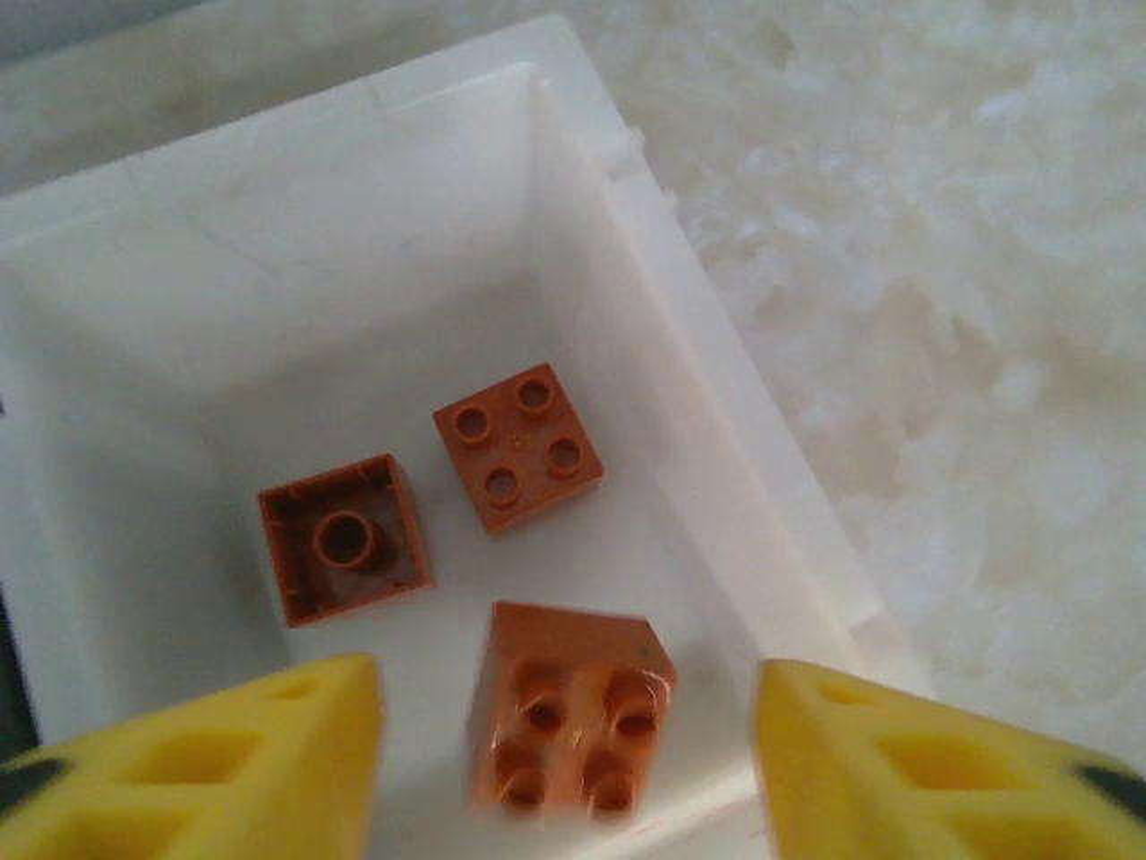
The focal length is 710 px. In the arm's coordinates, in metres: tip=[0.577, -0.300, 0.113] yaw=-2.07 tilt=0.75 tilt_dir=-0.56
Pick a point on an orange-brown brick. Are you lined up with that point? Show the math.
Orange-brown brick: at (570, 731)
Going straight down, the gripper lands at: (556, 682)
Offset right in the picture ≈ 0.002 m
Offset up in the picture ≈ -0.008 m
Picture right, in the arm's axes = (cos(yaw), sin(yaw)) = (cos(-2.07), sin(-2.07)) = (-0.479, -0.878)
Picture up, in the arm's axes = (-sin(yaw), cos(yaw)) = (0.878, -0.479)
Move = offset right × picture right + offset up × picture up = 0.002 × (-0.479, -0.878) + (-0.008) × (0.878, -0.479) = (-0.008, 0.002) m
New position = tip + move = (0.577, -0.300) + (-0.008, 0.002) = (0.569, -0.298) m
Length of the move = √((-0.008)² + 0.002²) = 0.008 m
Lined up (within 0.02 m)? 0.008 < 0.02, so yes
